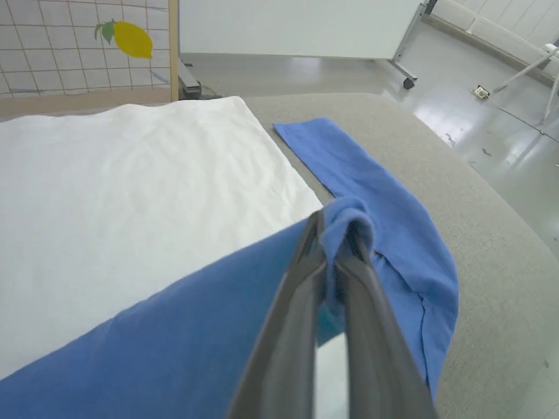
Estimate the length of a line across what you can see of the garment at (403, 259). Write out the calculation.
Actual size: about 31.5 cm
Edges: (320, 118), (450, 339)
Apparent size = sqrt((450 - 320)^2 + (339 - 118)^2) = 256 px
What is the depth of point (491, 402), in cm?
24.8
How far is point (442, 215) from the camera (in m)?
0.386
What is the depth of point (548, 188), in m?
1.474
